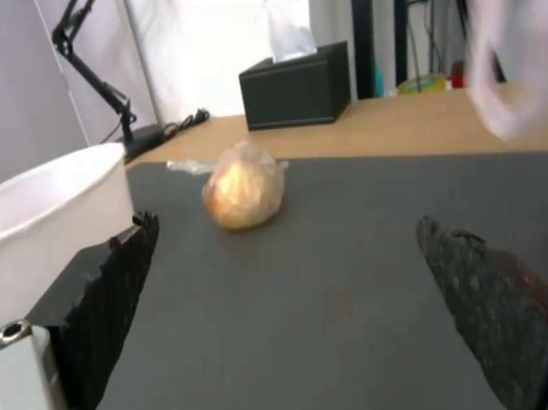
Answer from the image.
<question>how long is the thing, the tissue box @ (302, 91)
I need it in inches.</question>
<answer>8.8 in</answer>
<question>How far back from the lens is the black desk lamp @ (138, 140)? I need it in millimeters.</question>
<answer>801 mm</answer>
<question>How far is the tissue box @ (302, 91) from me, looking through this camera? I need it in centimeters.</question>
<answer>60.0 cm</answer>
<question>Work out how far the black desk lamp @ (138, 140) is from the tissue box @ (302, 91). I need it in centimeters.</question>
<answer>44.3 cm</answer>
